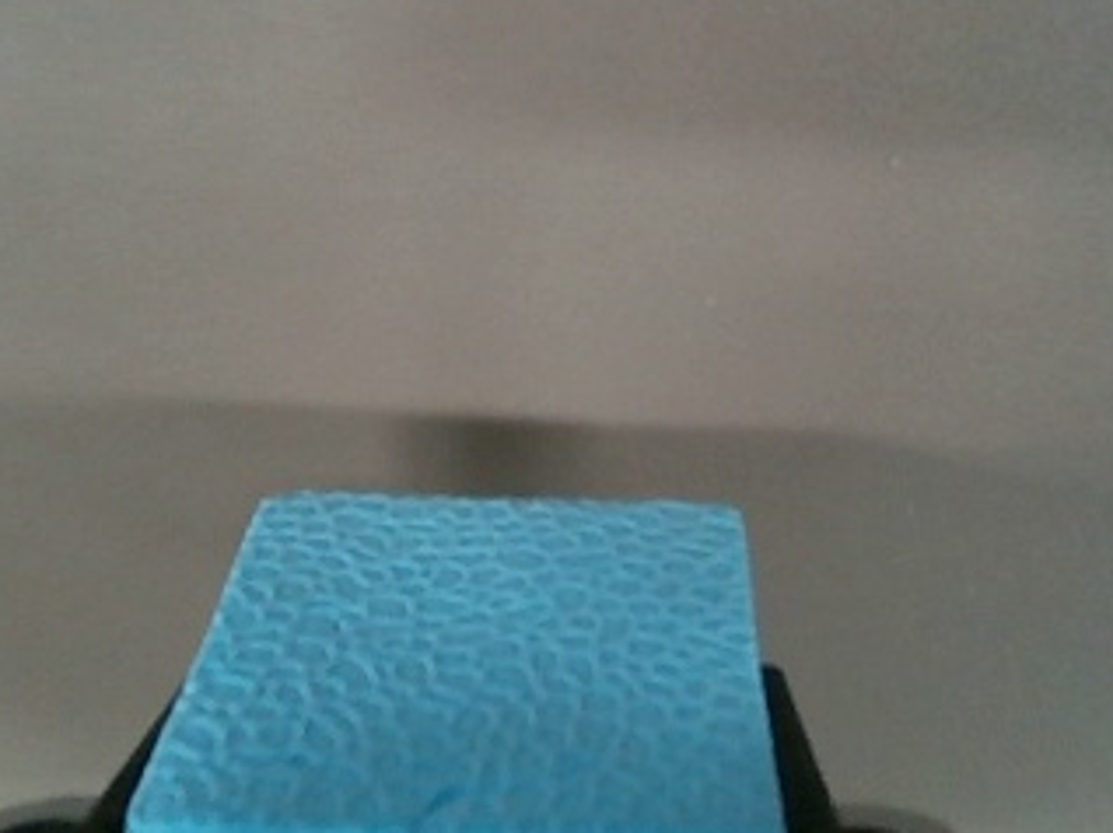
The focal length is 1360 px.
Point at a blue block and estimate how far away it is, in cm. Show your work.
Location: (456, 820)
Endpoints: (141, 784), (775, 784)
Apparent size = 775 − 141 = 634 px
Real size ≈ 5.9 cm
Distance = focal length × real size / apparent size = 1360 × 5.9 / 634 = 12.7 cm
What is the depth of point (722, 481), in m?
0.207
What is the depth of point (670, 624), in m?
0.148
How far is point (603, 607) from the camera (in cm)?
15.0
